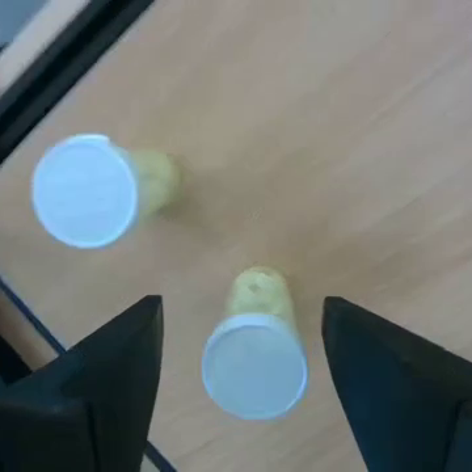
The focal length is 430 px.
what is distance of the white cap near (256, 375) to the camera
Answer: About 4.0 in
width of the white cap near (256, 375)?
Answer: About 1.0 in
